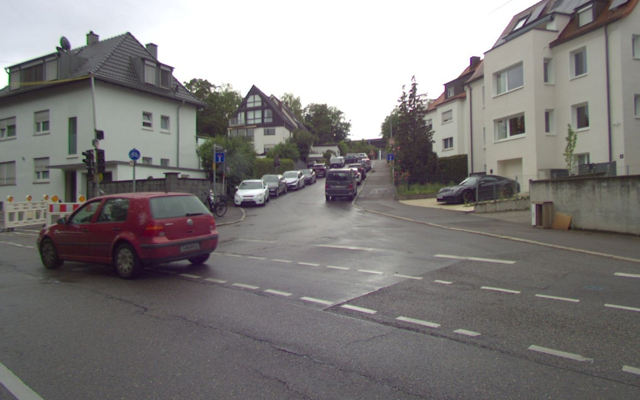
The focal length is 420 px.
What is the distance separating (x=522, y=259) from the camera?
7.93 metres

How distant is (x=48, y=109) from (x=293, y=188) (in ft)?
58.9

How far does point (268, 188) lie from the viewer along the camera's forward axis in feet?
89.9

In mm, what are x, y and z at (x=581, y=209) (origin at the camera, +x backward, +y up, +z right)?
(-12367, -259, 7570)

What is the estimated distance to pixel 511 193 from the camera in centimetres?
2181

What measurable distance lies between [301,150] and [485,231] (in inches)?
1668

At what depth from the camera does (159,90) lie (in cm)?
2783

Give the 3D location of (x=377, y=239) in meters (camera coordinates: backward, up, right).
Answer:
(-11.38, -1.03, 1.52)

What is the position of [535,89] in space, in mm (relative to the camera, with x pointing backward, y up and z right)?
(-24750, 6290, 12642)

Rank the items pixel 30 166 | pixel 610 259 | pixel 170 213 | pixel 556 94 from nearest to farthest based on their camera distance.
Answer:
pixel 170 213 < pixel 610 259 < pixel 556 94 < pixel 30 166

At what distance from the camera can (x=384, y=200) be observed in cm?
2771

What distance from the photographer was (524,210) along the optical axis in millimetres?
18121

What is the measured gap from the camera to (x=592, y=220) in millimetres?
12052

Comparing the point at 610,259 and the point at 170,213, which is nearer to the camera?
the point at 170,213

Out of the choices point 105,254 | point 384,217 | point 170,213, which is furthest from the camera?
point 384,217

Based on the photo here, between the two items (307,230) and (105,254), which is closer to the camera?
(105,254)

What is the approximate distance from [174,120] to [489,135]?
21650 millimetres

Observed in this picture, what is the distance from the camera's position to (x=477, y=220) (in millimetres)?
15830

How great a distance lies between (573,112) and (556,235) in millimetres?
16227

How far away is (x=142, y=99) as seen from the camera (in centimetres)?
2685

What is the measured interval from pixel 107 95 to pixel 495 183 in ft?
71.4

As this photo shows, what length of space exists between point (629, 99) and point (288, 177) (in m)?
25.0

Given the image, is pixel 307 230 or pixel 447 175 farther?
pixel 447 175
